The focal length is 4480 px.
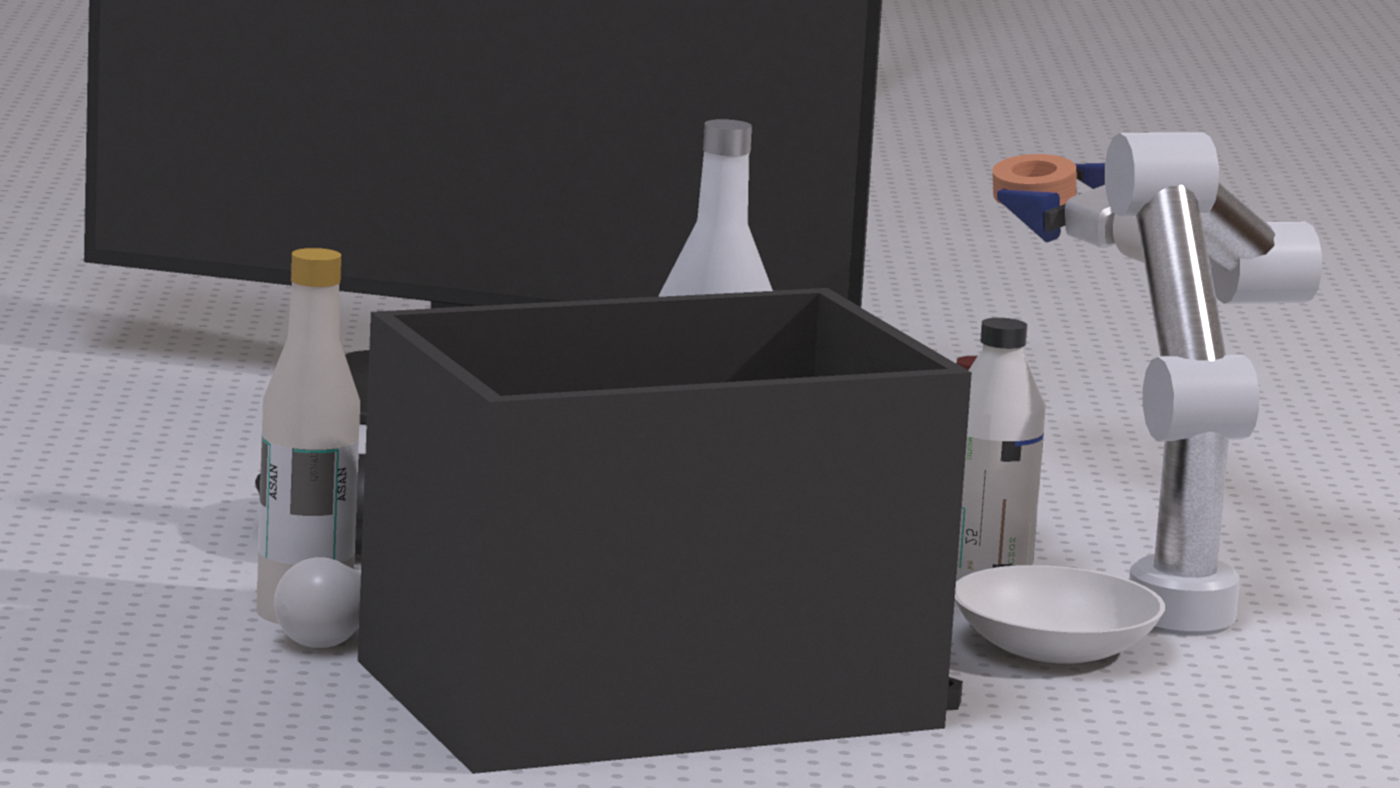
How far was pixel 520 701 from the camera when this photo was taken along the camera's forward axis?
254.5 cm

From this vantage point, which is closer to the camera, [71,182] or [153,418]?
[153,418]

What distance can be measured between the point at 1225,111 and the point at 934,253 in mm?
747

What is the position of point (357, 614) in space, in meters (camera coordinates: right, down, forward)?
(-0.209, 0.134, 2.725)

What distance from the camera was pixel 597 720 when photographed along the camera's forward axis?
256.8 centimetres

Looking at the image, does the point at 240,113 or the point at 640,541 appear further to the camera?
the point at 240,113

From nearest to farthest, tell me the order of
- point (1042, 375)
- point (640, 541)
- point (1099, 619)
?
point (640, 541), point (1099, 619), point (1042, 375)

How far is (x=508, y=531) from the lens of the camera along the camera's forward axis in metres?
2.513

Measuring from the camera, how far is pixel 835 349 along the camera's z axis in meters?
2.751

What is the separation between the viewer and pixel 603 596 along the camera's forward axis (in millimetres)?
2548

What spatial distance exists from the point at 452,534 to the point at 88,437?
66.4 centimetres

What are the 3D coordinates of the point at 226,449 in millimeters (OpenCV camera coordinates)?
(-332, 39, 3140)

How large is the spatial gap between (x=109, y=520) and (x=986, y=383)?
0.588 metres

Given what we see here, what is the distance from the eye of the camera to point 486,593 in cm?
251.8

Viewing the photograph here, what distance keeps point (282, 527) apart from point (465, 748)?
0.890 feet

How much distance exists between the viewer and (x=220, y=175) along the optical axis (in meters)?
3.279

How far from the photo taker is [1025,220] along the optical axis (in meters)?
3.085
